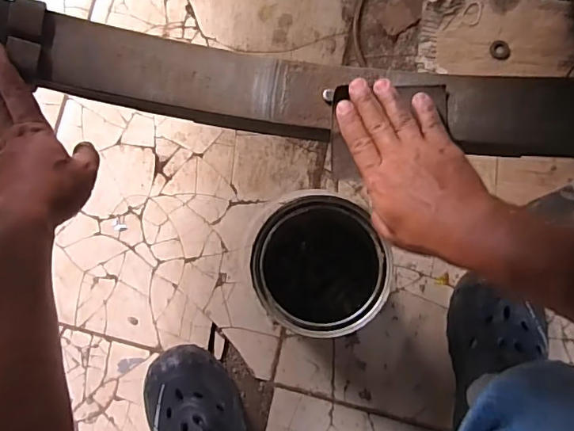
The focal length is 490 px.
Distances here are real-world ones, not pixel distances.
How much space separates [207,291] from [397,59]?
0.437 m

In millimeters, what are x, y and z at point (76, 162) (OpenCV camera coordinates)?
(-174, -44, 393)

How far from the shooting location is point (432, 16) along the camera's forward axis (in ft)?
2.366

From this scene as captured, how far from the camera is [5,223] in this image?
32.5 centimetres

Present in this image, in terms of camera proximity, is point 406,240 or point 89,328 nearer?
point 406,240

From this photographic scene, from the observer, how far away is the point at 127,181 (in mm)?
717

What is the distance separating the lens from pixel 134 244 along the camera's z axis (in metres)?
0.702

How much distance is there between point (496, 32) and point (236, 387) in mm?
618

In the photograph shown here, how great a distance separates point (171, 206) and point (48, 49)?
0.328 metres

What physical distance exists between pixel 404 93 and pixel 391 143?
0.190ft

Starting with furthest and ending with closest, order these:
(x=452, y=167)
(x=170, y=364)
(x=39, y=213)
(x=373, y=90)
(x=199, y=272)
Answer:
(x=199, y=272), (x=170, y=364), (x=373, y=90), (x=452, y=167), (x=39, y=213)

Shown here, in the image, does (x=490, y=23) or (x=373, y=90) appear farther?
(x=490, y=23)

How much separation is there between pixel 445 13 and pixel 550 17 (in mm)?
148

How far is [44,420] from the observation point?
9.52 inches

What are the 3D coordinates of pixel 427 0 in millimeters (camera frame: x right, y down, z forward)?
(202, -310, 719)

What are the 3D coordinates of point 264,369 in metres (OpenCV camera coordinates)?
(-0.031, 0.209, 0.663)

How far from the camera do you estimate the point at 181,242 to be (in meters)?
0.698

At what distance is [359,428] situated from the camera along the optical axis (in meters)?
0.639

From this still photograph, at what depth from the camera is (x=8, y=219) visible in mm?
330

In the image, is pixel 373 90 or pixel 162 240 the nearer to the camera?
pixel 373 90

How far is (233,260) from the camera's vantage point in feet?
2.268

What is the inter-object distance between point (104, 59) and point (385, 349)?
1.613 ft

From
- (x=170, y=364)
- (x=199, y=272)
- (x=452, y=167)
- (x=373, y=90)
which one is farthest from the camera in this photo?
(x=199, y=272)
